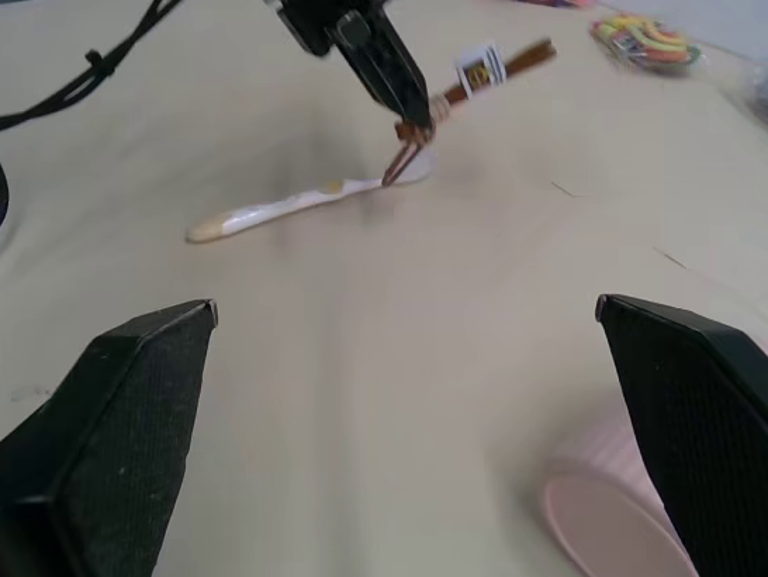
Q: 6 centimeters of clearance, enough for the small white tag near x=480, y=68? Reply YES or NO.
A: YES.
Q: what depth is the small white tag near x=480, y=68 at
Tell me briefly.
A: From the lens, the small white tag near x=480, y=68 is about 34.7 centimeters away.
